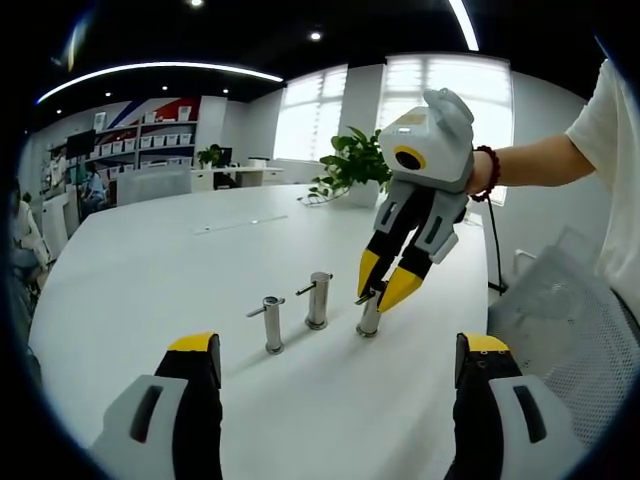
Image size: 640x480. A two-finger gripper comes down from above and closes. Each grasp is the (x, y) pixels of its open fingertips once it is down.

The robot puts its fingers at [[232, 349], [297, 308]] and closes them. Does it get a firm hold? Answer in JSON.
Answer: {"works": false, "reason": "blocked"}

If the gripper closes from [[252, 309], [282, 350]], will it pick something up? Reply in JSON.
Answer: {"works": true}

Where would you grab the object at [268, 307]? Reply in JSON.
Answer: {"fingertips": [[254, 318], [294, 330]]}

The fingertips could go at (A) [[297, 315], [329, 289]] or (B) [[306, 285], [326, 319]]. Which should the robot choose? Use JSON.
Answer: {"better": "B", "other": "blocked"}

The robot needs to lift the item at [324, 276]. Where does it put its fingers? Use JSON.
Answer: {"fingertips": [[293, 294], [338, 313]]}

